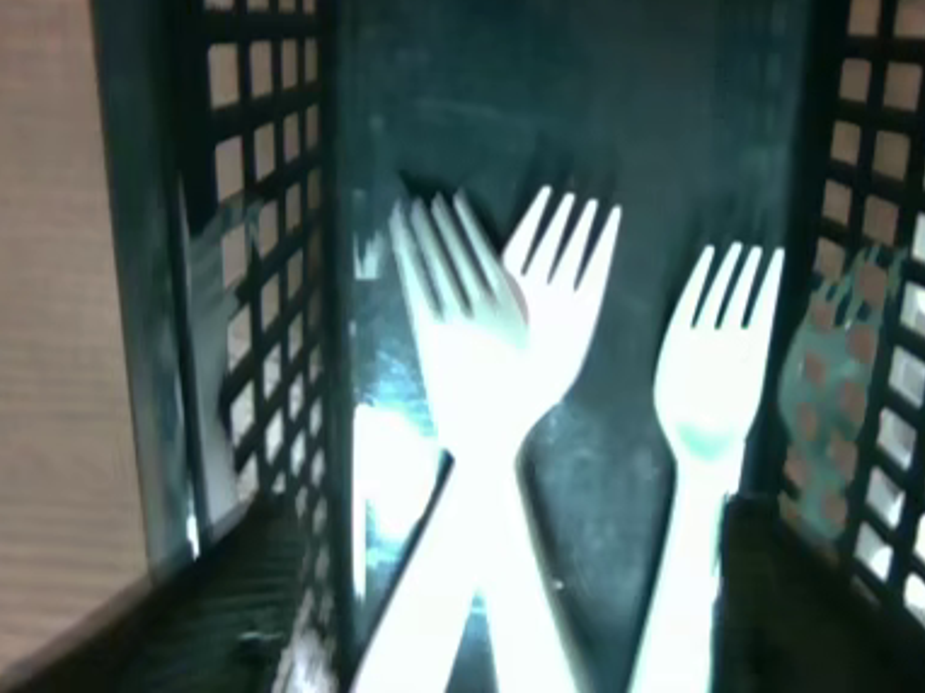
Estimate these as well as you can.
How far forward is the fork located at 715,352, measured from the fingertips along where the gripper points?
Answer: Estimated 8.7 cm.
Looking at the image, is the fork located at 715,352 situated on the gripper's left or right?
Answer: The answer is right.
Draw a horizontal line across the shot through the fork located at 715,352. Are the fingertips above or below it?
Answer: The fingertips appear below the fork located at 715,352 in the shot.
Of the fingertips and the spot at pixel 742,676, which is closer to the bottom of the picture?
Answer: The spot at pixel 742,676 is closer to the bottom edge than the fingertips.
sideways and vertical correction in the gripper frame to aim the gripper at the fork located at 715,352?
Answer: Go 5.1 cm to the right and 2.9 cm down.
